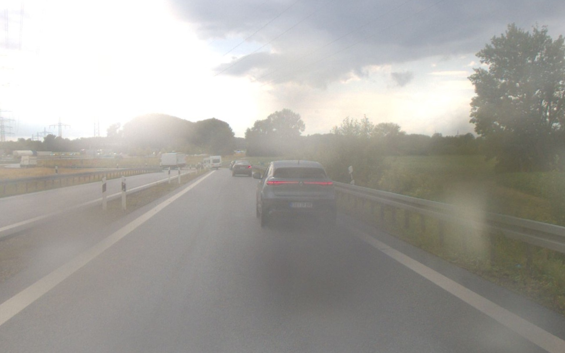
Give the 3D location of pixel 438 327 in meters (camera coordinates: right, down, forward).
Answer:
(1.46, 1.35, 6.68)

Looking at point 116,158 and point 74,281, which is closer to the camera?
point 74,281

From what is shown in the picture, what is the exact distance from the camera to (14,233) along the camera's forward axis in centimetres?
1510

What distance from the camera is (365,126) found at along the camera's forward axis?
128ft

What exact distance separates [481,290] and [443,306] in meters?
1.30

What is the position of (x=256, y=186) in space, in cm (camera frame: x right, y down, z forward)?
(-57, 21, 1529)

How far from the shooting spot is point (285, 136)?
1510 centimetres

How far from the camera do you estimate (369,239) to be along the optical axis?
1409cm

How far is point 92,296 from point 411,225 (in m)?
10.1

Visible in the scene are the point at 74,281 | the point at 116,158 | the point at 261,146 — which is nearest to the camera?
the point at 74,281

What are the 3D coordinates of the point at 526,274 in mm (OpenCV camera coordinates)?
(3293, 1263, 9656)

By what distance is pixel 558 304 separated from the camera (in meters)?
7.75

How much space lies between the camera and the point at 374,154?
39.5 m

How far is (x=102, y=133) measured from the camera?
22125 mm

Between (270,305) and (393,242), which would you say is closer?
(270,305)

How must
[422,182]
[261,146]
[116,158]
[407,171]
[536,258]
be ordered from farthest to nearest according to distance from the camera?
[407,171] → [422,182] → [116,158] → [261,146] → [536,258]

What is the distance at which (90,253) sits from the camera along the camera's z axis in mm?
11411

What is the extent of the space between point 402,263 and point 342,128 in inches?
1139

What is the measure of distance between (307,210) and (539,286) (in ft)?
22.4

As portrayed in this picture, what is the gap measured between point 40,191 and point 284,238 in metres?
28.8

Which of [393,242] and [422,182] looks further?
[422,182]

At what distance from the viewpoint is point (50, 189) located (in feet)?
142

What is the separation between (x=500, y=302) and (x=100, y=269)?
544 centimetres
